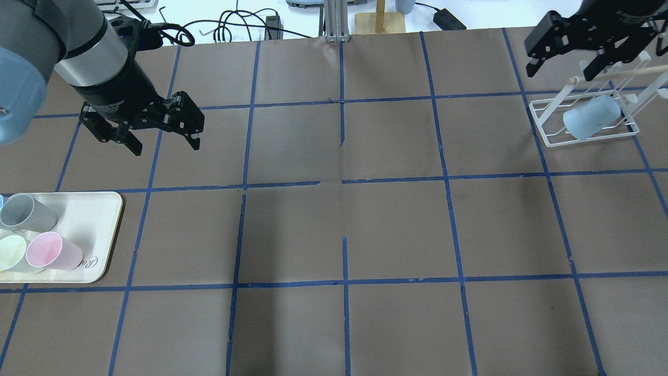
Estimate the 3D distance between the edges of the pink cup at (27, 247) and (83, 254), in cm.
10.3
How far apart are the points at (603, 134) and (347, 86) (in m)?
0.647
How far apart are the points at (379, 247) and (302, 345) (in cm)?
25.9
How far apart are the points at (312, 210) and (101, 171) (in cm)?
56.2
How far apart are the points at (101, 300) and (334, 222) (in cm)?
54.0
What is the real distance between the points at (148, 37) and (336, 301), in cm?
58.0
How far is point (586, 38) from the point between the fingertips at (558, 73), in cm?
9.2
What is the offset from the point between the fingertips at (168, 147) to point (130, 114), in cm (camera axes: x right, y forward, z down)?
1.0, -12.1, -2.6
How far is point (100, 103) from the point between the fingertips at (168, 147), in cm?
14.9
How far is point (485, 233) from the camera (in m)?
0.812
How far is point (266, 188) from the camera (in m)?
0.888
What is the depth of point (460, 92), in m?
0.972
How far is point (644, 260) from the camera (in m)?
0.771
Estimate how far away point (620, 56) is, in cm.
51.4
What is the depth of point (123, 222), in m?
0.870
